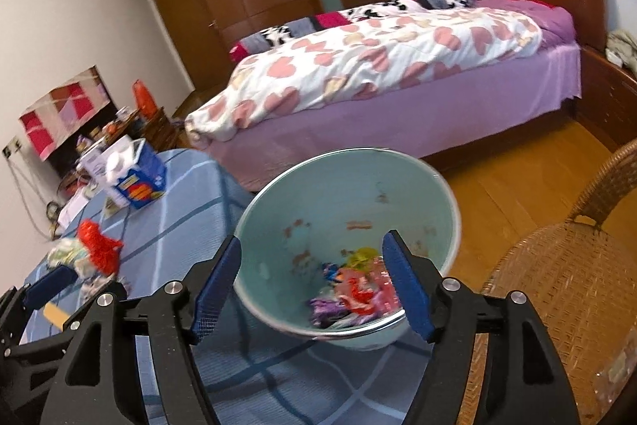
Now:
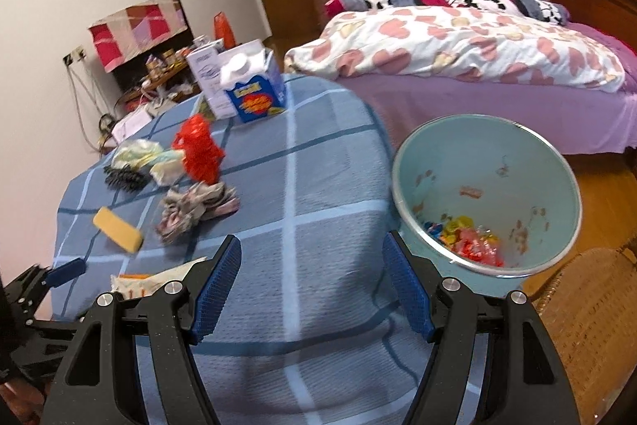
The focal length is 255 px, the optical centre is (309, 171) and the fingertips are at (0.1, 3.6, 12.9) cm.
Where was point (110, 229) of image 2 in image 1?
[55, 320]
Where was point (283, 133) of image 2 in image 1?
[158, 218]
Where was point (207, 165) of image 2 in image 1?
[105, 259]
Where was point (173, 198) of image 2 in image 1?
[86, 291]
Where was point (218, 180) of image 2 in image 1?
[116, 269]
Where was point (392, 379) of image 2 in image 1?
out of view
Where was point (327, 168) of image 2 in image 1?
[182, 249]
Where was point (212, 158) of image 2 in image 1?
[108, 252]
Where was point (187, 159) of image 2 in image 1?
[91, 256]
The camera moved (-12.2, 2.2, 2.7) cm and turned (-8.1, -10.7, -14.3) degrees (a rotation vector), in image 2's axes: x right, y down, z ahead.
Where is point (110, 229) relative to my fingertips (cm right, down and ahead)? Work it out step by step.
In image 1: (55, 320)
Lens distortion: too large to triangulate
Estimated depth ~ 23.3 cm
Right of the camera ~ -24.2 cm
Down from the camera ~ 7.0 cm
From the fingertips = (right, down, depth) - fingertips = (-24.2, 7.0, 23.3) - (0.1, 3.6, 12.9) = (-24.3, 3.4, 10.4) cm
Between the fingers? no
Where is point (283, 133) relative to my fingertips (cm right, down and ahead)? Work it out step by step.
In image 1: (158, 218)
Lens distortion: too large to triangulate
Estimated depth ~ 32.1 cm
Right of the camera = (x - centre x) * depth / focal length = (283 - 309) * 32.1 / 255 = -3.3 cm
Down from the camera = (y - centre y) * depth / focal length = (133 - 171) * 32.1 / 255 = -4.8 cm
From the fingertips = (right, down, depth) - fingertips = (-3.3, -4.8, 32.1) - (0.1, 3.6, 12.9) = (-3.4, -8.4, 19.2) cm
Between the fingers? no
